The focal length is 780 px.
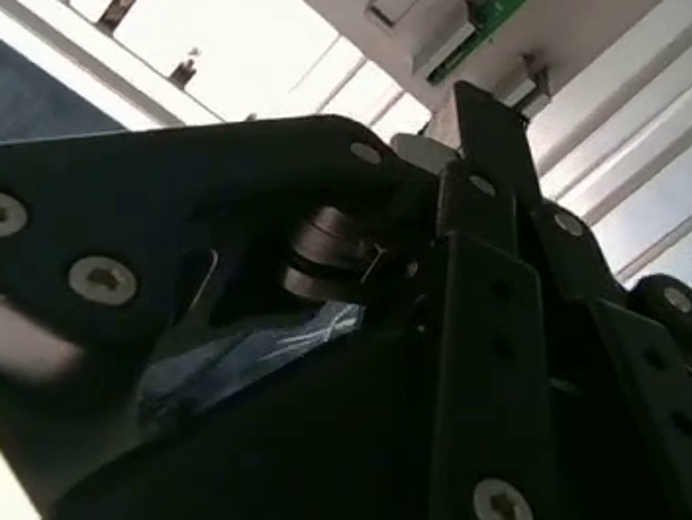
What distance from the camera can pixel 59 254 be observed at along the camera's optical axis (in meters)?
0.079

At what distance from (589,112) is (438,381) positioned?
30.5 centimetres

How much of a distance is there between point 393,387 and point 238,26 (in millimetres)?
296

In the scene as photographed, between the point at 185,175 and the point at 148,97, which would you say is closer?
the point at 185,175

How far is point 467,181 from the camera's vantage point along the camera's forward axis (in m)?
0.123

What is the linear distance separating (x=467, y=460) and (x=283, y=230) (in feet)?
0.162

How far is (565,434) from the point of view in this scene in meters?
0.090

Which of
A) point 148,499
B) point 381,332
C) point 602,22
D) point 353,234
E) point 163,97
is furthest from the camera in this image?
point 163,97

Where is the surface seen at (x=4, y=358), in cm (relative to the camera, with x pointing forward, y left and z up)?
(7.6, 3.1, -0.9)

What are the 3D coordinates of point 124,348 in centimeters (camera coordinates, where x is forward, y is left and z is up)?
(7.5, 2.0, -0.8)

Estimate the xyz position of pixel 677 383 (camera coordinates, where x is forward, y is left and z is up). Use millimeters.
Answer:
(92, -40, -15)

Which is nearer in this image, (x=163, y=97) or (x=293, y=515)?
(x=293, y=515)

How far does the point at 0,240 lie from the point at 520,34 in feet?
0.945

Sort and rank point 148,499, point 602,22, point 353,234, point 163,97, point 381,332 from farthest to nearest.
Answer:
1. point 163,97
2. point 602,22
3. point 353,234
4. point 381,332
5. point 148,499

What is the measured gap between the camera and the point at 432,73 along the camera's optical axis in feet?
1.063

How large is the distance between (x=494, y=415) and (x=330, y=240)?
0.045 m

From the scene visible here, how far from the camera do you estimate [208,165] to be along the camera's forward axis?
0.328 feet

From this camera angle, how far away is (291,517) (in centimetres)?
6.8

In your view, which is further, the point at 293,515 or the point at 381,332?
the point at 381,332

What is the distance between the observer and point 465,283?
0.093 metres

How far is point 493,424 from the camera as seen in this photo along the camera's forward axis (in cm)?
7.6

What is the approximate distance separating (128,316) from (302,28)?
0.955ft

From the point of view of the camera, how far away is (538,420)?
7.9 centimetres
